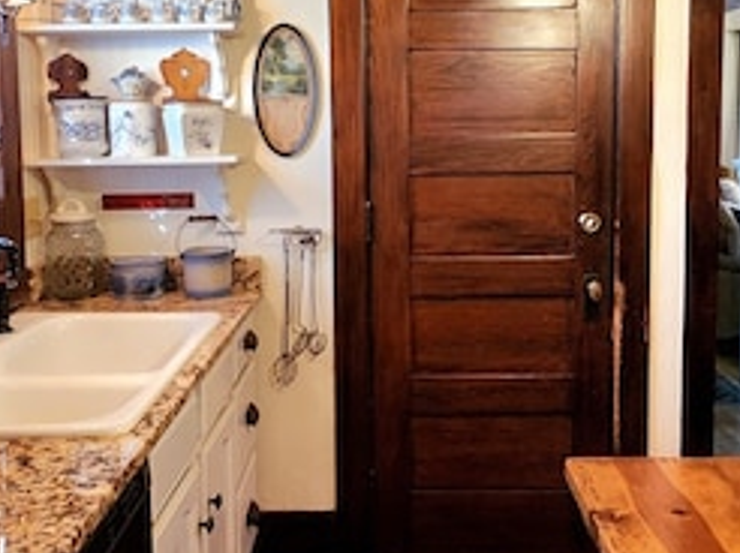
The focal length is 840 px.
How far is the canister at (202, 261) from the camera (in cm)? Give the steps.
Edge pixels: (206, 214), (206, 299)
Real size ≈ 25.0 cm
Apparent size = 299 - 214 = 85 px
Distance = focal length · real size / apparent size = 840 · 25.0 / 85 = 247.1 cm
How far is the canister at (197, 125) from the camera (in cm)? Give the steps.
Edge pixels: (162, 124), (225, 124)
Real size ≈ 18.7 cm
Apparent size = 225 - 162 = 63 px
Distance = focal length · real size / apparent size = 840 · 18.7 / 63 = 249.3 cm
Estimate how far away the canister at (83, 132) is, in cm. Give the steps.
Edge pixels: (80, 96), (80, 161)
Real size ≈ 19.1 cm
Apparent size = 161 - 96 = 65 px
Distance = focal length · real size / apparent size = 840 · 19.1 / 65 = 246.8 cm
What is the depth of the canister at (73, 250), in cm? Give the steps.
Edge pixels: (74, 200), (73, 301)
Real size ≈ 30.2 cm
Apparent size = √((74 - 73)² + (301 - 200)²) = 101 px
Distance = focal length · real size / apparent size = 840 · 30.2 / 101 = 251.2 cm
